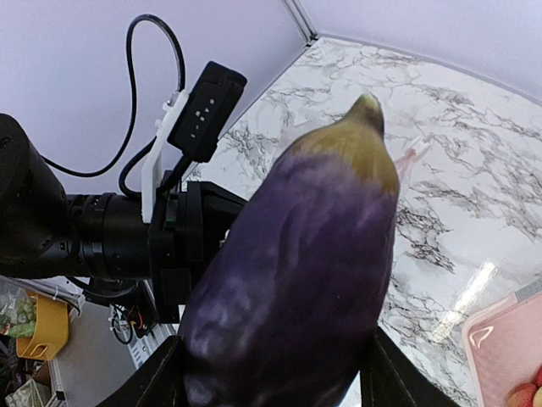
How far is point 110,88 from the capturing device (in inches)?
21.12

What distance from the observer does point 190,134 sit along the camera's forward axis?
0.488 ft

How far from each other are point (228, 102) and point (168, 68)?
54.1cm

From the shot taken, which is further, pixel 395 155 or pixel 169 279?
pixel 395 155

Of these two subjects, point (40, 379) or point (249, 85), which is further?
point (40, 379)

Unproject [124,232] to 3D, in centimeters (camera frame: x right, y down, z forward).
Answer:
(-8.2, 1.8, 15.7)

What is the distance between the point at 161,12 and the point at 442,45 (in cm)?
57.4

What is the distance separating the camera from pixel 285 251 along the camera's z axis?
0.074 meters

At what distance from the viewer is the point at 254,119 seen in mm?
640

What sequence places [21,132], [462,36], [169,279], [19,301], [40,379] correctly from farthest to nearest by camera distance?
[40,379] > [19,301] > [462,36] > [169,279] > [21,132]

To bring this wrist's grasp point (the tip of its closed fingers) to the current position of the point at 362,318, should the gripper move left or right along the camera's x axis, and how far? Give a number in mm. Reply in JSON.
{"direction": "right", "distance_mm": 27}

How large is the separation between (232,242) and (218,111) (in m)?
0.088

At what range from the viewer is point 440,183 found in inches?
14.31

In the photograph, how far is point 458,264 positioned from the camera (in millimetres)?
306

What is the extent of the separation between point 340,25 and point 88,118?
627 mm

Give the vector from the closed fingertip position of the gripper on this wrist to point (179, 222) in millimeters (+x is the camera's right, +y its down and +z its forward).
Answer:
(-44, -41, 53)

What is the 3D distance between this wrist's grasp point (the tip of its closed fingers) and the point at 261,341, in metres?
0.029

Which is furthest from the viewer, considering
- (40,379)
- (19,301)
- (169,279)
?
(40,379)

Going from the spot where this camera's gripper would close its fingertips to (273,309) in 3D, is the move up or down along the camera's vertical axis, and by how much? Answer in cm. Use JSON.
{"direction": "up", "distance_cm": 2.4}

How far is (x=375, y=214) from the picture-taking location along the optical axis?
7.6 centimetres

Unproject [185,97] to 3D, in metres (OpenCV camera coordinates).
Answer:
(-0.040, -0.053, 0.140)

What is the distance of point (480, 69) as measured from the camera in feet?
1.288

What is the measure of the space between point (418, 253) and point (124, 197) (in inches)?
13.56

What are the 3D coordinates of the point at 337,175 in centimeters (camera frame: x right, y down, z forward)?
(2.0, -0.7, 7.7)

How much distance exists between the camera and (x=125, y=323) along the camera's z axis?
1.772 ft

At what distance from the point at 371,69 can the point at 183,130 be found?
0.515m

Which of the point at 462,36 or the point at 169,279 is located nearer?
the point at 169,279
